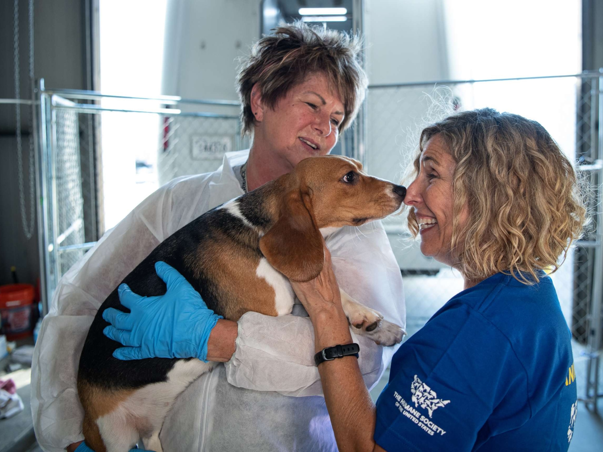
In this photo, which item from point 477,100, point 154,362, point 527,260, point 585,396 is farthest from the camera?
point 477,100

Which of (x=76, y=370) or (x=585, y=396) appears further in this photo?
(x=585, y=396)

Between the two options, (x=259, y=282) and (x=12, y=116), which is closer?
(x=259, y=282)

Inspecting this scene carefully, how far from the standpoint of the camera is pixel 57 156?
169 inches

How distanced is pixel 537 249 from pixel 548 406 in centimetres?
42

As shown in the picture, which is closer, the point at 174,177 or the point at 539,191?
the point at 539,191

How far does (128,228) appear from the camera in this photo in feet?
6.10

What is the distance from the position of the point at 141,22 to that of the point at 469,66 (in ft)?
13.4

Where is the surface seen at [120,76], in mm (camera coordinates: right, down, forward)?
(-2261, -1879, 5302)

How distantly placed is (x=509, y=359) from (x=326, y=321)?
1.74 feet

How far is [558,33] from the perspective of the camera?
15.7ft

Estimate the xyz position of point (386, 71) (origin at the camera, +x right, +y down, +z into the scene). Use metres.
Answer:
(1.04, -1.90, 5.10)

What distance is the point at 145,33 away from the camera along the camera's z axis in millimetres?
5295

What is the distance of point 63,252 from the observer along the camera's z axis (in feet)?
14.0

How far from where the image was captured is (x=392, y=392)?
3.60ft

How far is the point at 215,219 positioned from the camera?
1642 mm

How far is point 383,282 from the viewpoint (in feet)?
5.48

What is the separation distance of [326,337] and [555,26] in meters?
5.25

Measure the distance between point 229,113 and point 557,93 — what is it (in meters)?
3.88

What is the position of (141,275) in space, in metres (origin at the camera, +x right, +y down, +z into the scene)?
(-0.61, 0.19, 1.60)

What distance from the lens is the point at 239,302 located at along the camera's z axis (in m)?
1.54

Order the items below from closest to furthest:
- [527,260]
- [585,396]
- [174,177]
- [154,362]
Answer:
[527,260] → [154,362] → [585,396] → [174,177]

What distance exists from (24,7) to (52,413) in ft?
17.7
